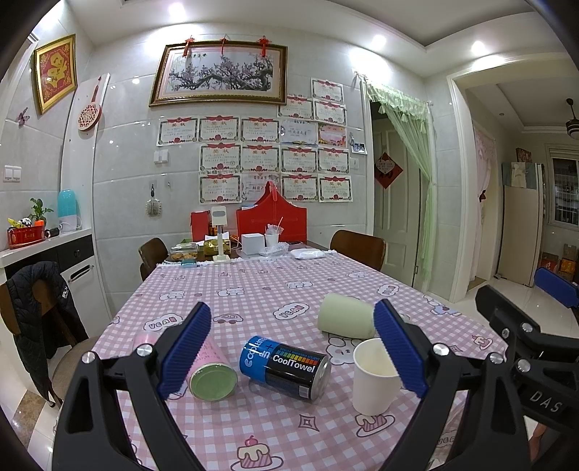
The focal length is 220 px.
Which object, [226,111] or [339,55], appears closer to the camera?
[226,111]

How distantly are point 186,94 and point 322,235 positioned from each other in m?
1.427

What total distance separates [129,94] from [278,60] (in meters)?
1.135

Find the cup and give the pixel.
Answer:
(373, 380)

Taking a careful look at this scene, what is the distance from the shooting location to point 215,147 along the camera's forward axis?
1.300 metres

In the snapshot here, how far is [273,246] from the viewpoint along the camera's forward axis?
3.441 ft

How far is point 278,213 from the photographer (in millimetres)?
1288

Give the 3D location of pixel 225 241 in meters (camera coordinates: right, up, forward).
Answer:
(-0.318, 0.005, 1.050)

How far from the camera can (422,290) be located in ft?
7.016

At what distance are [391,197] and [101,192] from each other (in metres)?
2.730

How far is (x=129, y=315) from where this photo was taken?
0.419 meters

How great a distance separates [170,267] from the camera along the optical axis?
81.2cm

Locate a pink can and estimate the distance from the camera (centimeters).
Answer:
(210, 377), 22.6 centimeters

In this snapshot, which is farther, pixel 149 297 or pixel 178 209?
pixel 178 209

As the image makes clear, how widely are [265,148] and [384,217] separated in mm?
1650

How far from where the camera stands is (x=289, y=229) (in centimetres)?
132.6

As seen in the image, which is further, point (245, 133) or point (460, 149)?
point (460, 149)

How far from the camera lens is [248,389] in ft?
0.865

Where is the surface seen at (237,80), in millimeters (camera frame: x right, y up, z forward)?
(-379, 1128, 1230)
